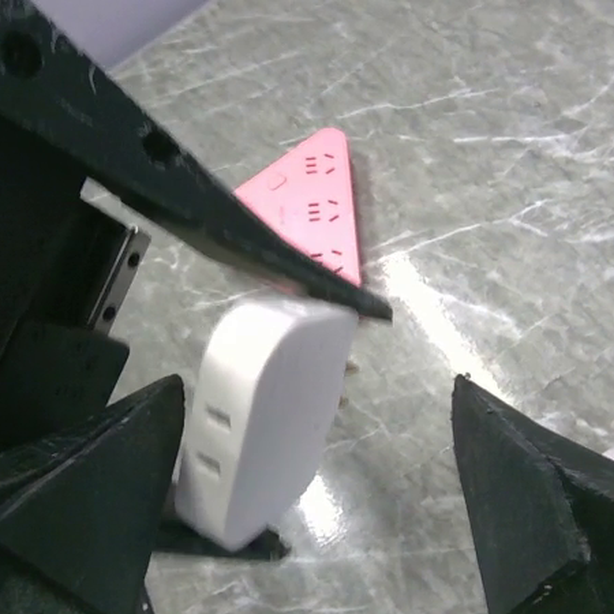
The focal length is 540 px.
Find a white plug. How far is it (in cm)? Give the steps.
Pixel: (270, 382)
Edge pixels: (229, 548), (291, 298)
Size in the image = √((291 − 229)² + (548 − 298)²) = 258 px
Physical size ≈ 6.6 cm
Distance from the camera = focal length × physical size / size in the image = 540 × 6.6 / 258 = 13.8 cm
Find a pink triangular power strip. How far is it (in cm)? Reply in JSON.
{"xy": [303, 194], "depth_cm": 39.9}
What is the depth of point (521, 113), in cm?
41.2
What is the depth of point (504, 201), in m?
0.392
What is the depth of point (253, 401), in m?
0.123
